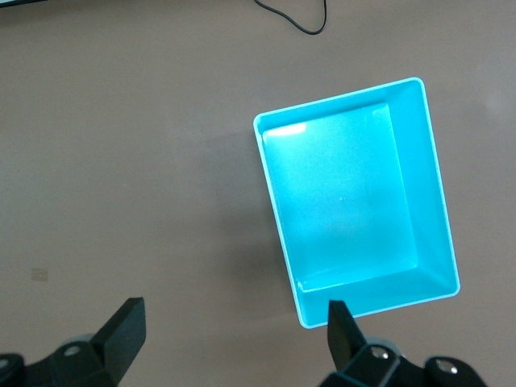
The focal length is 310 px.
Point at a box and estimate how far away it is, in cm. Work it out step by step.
Pixel: (431, 185)
Edges: (276, 222), (441, 185)
Size in the image = √((441 - 276)² + (222 - 185)²) = 169 px
Physical size ≈ 25.7 cm
Depth = focal length × physical size / size in the image = 310 × 25.7 / 169 = 47.1 cm
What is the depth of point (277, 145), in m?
0.532
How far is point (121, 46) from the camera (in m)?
0.525
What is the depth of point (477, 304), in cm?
55.5
